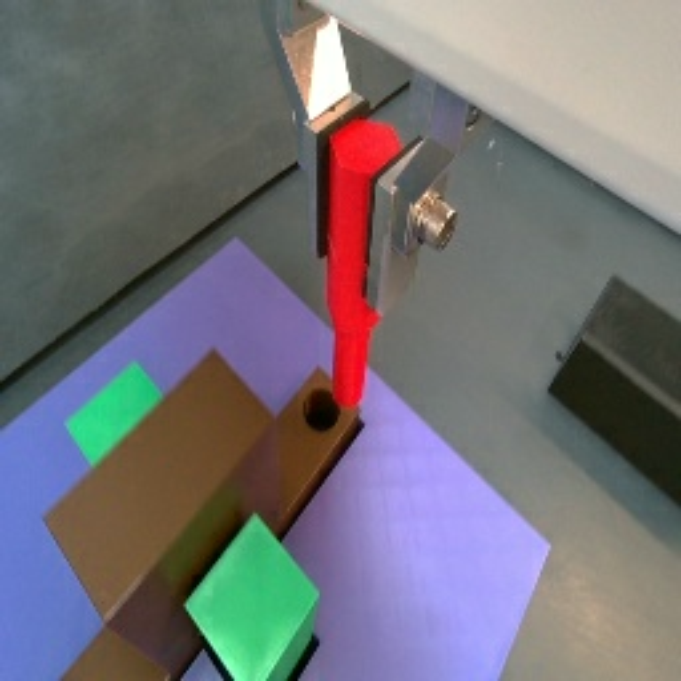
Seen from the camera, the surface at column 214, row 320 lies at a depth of 25 cm.
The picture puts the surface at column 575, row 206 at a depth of 42 cm.
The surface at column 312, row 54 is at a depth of 12 cm.
